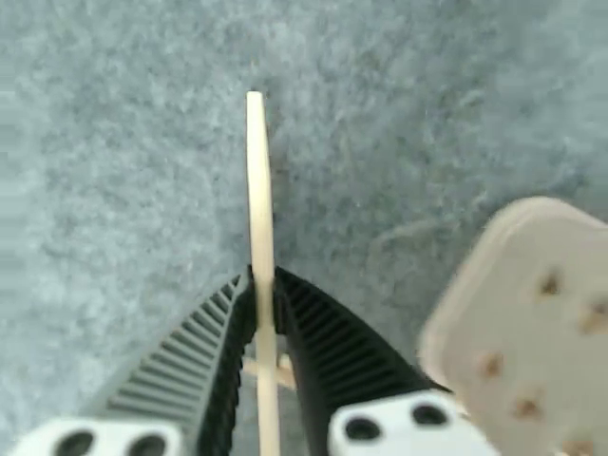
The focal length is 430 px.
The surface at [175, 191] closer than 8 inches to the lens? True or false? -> True
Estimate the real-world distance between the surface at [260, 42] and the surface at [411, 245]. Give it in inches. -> 3.2 inches
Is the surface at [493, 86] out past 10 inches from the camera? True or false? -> False
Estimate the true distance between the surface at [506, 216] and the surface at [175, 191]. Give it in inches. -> 4.3 inches
